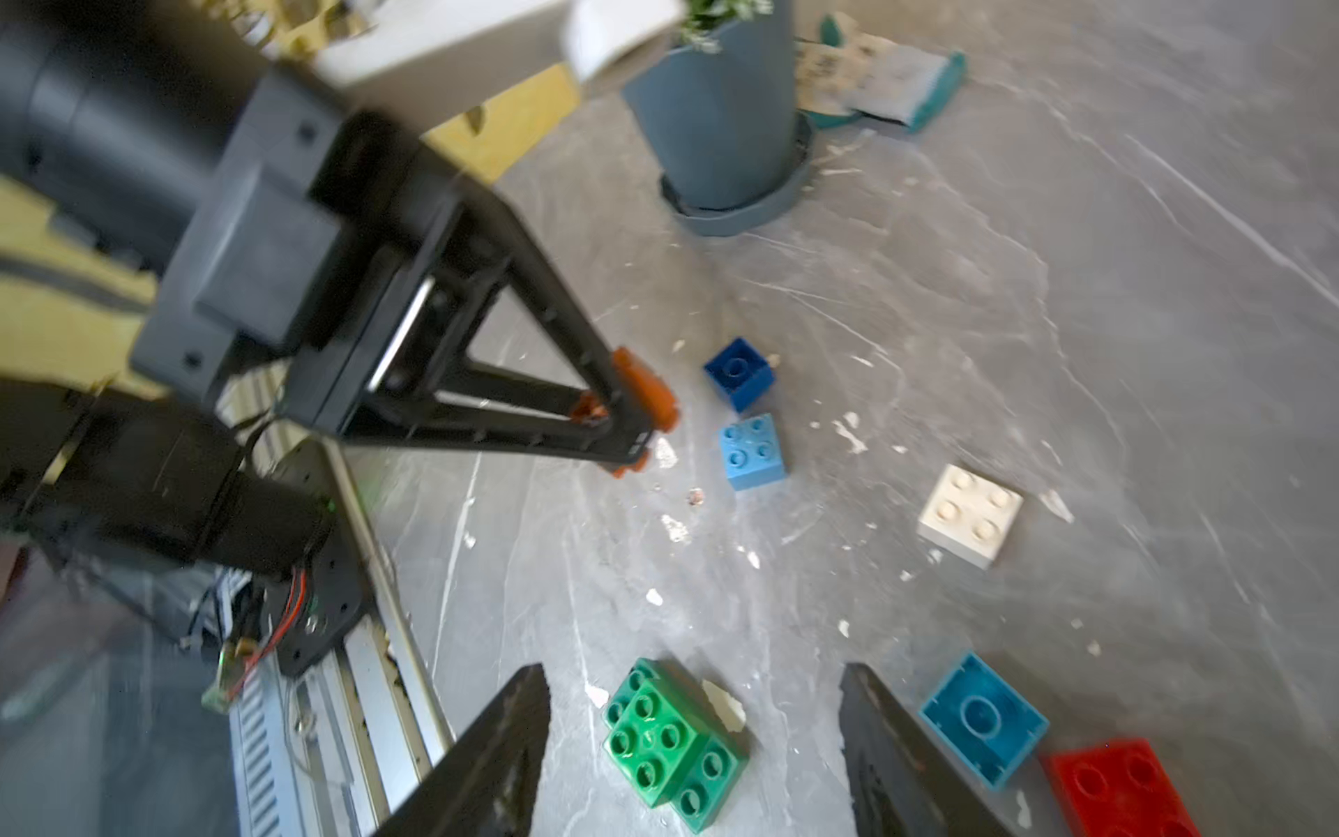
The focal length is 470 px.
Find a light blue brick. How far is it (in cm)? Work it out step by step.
Pixel: (754, 450)
Edge pixels: (723, 460), (780, 444)
Size in the image = √((780 − 723)² + (460 − 444)²) = 59 px
Real size ≈ 3.3 cm
Depth = focal length × real size / size in the image = 470 × 3.3 / 59 = 26.3 cm
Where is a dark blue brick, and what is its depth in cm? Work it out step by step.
Pixel: (740, 374)
Edge pixels: (721, 350), (760, 396)
Size in the image = √((760 − 721)² + (396 − 350)²) = 60 px
Real size ≈ 3.7 cm
Depth = focal length × real size / size in the image = 470 × 3.7 / 60 = 29.0 cm
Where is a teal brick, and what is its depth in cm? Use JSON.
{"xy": [982, 717], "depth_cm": 17.8}
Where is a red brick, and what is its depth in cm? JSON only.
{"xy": [1120, 794], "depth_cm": 15.7}
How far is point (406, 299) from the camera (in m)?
0.101
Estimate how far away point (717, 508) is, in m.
0.273
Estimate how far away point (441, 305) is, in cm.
10.5
